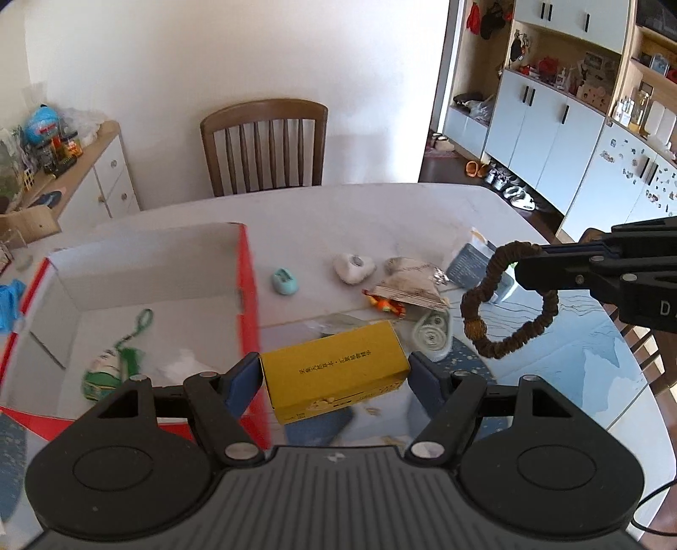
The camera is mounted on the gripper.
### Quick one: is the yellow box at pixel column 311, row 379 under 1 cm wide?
no

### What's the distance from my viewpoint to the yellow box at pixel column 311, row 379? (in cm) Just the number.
14.0

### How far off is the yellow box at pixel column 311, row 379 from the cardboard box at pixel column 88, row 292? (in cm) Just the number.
37.7

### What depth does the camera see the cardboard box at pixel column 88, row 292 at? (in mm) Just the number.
333

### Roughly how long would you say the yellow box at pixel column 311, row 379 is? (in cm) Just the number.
6.7

